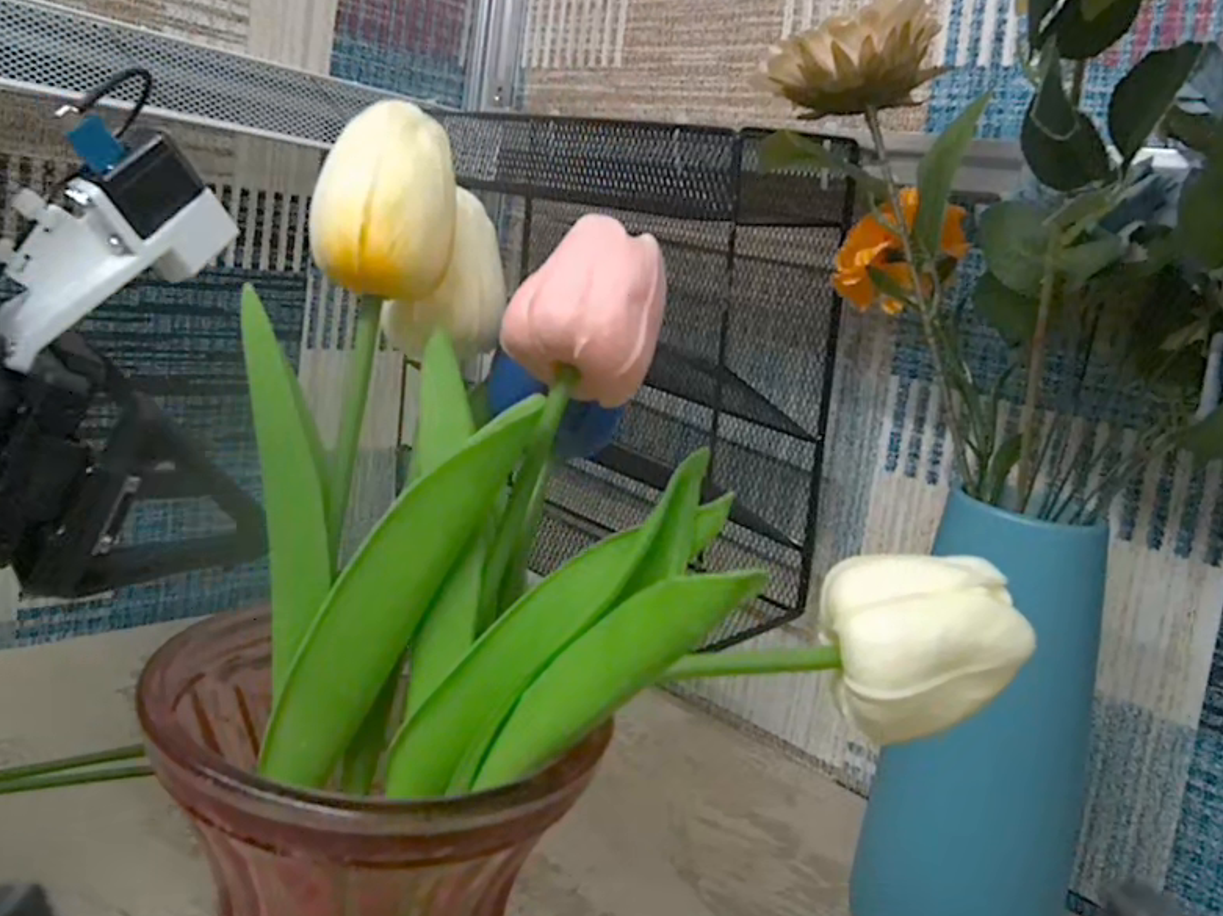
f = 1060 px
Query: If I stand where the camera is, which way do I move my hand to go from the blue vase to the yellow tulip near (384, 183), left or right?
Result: Left
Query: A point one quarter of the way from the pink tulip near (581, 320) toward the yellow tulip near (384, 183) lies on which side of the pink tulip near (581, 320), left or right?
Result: Left
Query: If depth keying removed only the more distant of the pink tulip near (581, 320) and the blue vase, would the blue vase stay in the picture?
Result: No
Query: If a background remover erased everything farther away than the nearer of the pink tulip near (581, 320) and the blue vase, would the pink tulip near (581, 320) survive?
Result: Yes
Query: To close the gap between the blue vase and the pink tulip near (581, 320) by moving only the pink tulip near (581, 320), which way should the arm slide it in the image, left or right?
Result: Right
